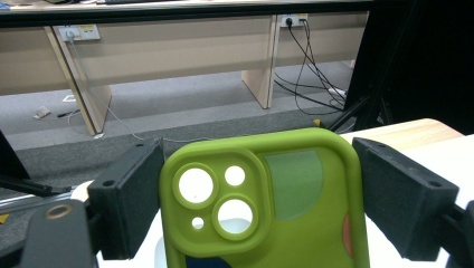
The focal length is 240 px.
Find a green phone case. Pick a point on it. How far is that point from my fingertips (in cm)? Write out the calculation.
Where the fingertips would meet: pixel (257, 150), depth ≈ 11.4 cm
Green phone case: pixel (285, 175), depth ≈ 9.0 cm
Forward = object depth - fingertip depth = 9.0 - 11.4 = -2.4 cm
Right of the fingertips ≈ 0.9 cm
Down from the fingertips ≈ 0.8 cm
Distance = √(forward² + right² + down²) = √((-2.4)² + 0.9² + 0.8²) = 2.7 cm
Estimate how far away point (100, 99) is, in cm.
168.7
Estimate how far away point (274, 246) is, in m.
0.091
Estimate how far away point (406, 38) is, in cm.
115.1
